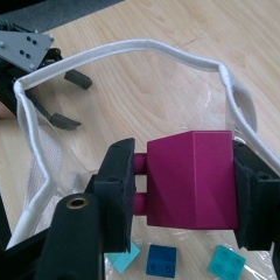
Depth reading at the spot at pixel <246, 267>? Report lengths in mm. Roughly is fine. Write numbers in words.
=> Two hundred eighty-eight millimetres.
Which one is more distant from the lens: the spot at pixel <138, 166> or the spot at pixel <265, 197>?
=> The spot at pixel <138, 166>.
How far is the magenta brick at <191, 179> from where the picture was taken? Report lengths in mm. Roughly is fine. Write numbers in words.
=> Eighty-three millimetres.
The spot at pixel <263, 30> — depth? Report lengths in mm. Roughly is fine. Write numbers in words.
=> Four hundred thirty-four millimetres.
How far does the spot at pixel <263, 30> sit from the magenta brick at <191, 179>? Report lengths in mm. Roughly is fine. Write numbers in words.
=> Four hundred fifty-four millimetres.
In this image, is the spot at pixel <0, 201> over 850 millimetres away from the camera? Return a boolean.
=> False
